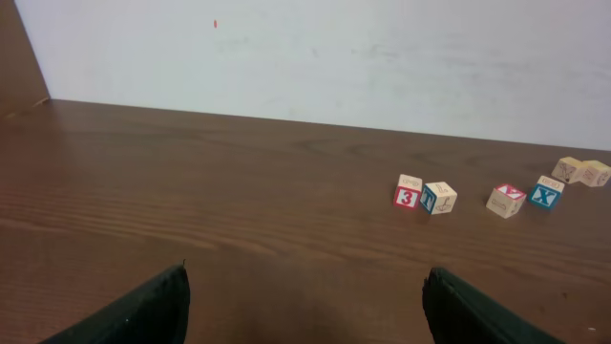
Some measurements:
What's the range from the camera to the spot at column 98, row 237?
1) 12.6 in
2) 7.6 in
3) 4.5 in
1

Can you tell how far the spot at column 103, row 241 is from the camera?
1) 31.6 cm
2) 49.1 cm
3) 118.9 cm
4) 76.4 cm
1

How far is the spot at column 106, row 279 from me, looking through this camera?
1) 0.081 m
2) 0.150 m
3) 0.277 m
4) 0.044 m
3

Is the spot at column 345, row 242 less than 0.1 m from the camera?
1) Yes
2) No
2

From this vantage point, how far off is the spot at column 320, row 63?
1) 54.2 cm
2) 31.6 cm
1

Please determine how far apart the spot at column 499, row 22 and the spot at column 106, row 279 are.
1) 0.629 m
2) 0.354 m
1

